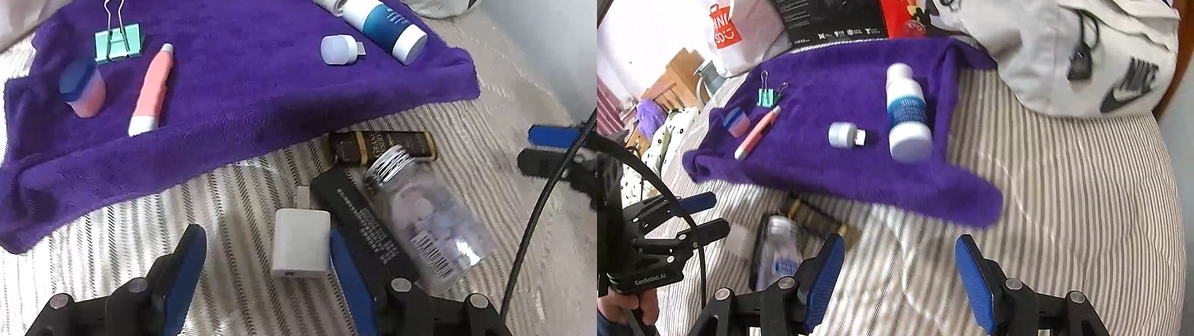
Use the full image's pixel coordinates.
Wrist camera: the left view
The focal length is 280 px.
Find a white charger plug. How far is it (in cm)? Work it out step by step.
Pixel: (301, 243)
Opposite edges: (273, 231), (330, 231)
Size in pixels = 330 - 273 = 57 px
Real size ~ 2.5 cm
Depth = focal length * real size / size in pixels = 280 * 2.5 / 57 = 12.3 cm
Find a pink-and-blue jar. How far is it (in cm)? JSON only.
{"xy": [83, 88], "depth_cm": 14.6}
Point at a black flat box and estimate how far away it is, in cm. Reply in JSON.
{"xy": [362, 230], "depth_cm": 13.5}
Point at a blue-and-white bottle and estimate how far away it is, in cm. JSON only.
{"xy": [383, 27], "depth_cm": 20.4}
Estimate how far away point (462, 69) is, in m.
0.174
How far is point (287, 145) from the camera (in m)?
0.168
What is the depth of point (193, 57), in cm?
20.1
